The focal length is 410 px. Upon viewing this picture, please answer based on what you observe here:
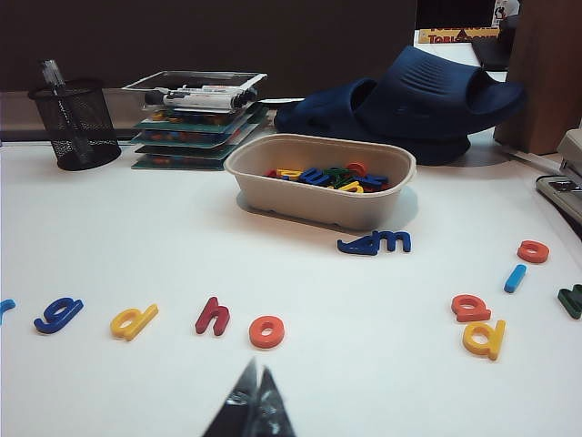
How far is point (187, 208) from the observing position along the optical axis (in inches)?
17.69

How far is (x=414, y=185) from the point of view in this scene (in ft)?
1.516

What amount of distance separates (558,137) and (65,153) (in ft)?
2.043

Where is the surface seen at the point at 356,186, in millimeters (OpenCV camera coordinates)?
(61, -32, 424)

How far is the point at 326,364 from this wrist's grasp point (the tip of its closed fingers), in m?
0.182

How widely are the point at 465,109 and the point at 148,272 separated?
1.194ft

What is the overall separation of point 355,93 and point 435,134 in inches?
5.02

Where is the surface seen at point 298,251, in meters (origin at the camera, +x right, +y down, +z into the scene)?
(0.002, 0.031, 0.371)

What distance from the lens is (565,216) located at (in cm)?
39.2

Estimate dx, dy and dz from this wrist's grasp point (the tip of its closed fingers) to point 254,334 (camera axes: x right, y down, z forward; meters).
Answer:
(-0.020, 0.044, 0.189)

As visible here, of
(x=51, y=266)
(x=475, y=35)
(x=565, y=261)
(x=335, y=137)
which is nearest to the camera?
(x=565, y=261)

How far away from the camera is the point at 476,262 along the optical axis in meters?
0.344

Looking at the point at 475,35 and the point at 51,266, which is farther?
the point at 475,35

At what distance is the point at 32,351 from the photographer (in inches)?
11.44

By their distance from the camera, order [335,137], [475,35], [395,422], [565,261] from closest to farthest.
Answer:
[395,422], [565,261], [335,137], [475,35]

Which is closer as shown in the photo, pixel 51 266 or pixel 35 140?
pixel 51 266

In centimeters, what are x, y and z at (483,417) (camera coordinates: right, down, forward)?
(10.4, 11.1, 23.0)

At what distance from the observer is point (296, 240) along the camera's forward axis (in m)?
0.385

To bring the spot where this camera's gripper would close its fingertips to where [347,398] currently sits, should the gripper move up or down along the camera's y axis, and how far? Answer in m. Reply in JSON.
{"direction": "down", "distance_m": 0.070}

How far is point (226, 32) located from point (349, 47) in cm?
19.4

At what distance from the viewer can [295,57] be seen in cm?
66.4

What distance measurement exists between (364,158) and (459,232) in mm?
128

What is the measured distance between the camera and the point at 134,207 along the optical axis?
459mm

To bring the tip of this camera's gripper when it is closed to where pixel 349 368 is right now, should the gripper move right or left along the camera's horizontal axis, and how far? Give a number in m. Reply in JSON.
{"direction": "right", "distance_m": 0.043}

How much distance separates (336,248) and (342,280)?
0.146 feet

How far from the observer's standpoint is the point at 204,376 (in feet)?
0.868
